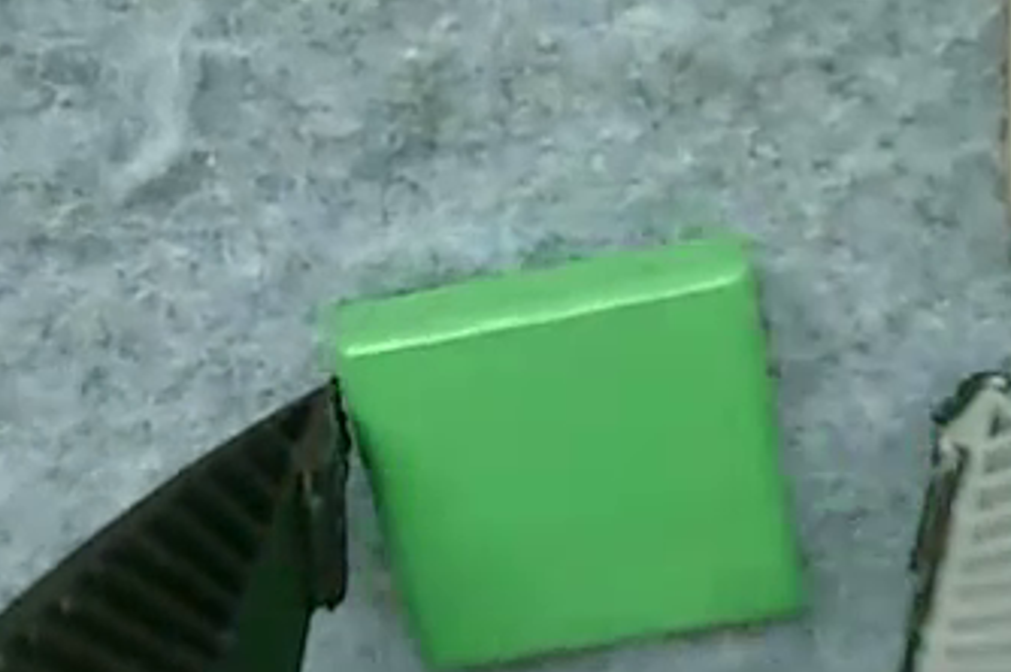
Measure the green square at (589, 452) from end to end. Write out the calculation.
True span ~ 3.4 cm
Edges: (373, 489), (776, 422)
Span in the image = sqrt((776 - 373)**2 + (489 - 422)**2) = 409 px
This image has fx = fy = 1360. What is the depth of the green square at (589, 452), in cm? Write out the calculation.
Depth = focal length * true span / span in the image = 1360 * 3.4 / 409 = 11.3 cm
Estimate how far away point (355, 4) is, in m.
0.108
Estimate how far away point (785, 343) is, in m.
0.120
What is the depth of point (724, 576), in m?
0.119
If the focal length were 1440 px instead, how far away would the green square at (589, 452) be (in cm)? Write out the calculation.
Depth = focal length * true span / span in the image = 1440 * 3.4 / 409 = 12.0 cm
